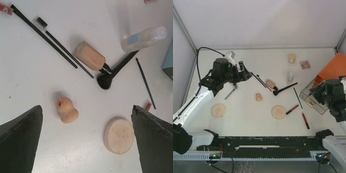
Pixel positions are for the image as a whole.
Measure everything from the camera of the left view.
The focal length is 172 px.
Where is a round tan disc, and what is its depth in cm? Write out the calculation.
Location: (119, 134)
Endpoints: (112, 152), (126, 119)
Apparent span = √((126 − 112)² + (152 − 119)²) = 36 px
True span ≈ 8.8 cm
Depth = focal length × true span ÷ apparent span = 172 × 8.8 ÷ 36 = 42.0 cm
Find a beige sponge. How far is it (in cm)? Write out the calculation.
Location: (67, 110)
Endpoints: (58, 98), (73, 121)
Apparent span = √((73 − 58)² + (121 − 98)²) = 27 px
True span ≈ 5.3 cm
Depth = focal length × true span ÷ apparent span = 172 × 5.3 ÷ 27 = 33.8 cm
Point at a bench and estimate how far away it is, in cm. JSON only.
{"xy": [18, 72], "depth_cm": 32.4}
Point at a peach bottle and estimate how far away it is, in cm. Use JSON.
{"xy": [90, 56], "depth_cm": 37.2}
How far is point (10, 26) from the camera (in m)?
0.320
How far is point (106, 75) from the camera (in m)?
0.411
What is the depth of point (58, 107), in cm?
34.0
